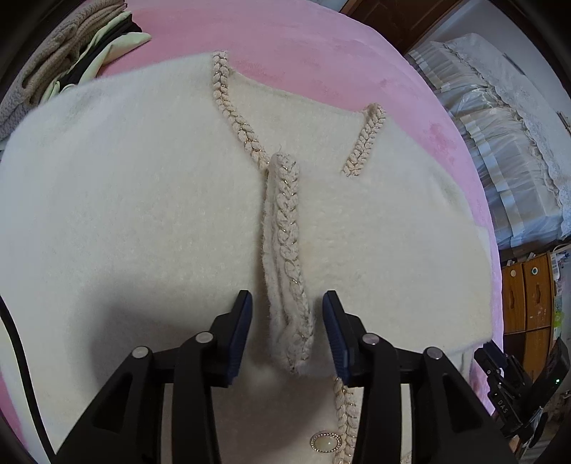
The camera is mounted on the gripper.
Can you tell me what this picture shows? A cream garment with braided trim lies partly folded on a pink surface, with two black gripper fingers reaching over it and other fabrics nearby.
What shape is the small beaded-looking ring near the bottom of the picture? Oval
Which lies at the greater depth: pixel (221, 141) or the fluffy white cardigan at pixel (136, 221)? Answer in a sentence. The more distant is pixel (221, 141).
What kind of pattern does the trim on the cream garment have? A braided pattern
